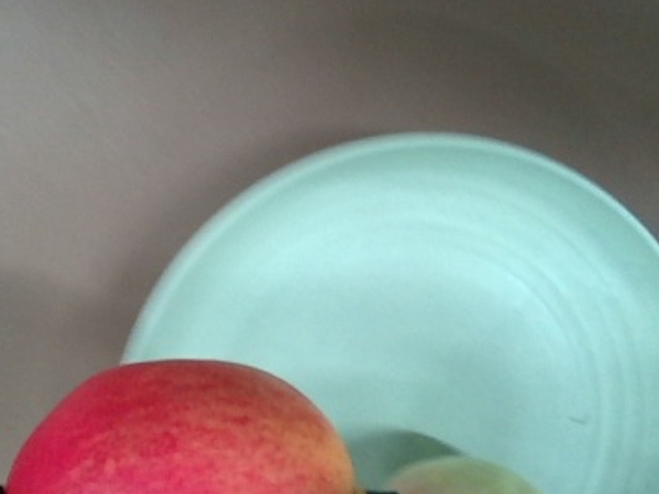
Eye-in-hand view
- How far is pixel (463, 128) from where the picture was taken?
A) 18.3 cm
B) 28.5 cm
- B
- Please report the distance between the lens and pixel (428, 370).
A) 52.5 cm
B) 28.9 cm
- B
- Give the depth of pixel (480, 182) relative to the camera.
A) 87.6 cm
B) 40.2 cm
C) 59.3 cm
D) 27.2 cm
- D
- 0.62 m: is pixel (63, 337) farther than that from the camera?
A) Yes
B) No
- B
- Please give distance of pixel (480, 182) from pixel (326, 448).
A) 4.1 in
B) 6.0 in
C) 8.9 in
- B
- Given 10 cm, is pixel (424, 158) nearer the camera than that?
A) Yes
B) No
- B
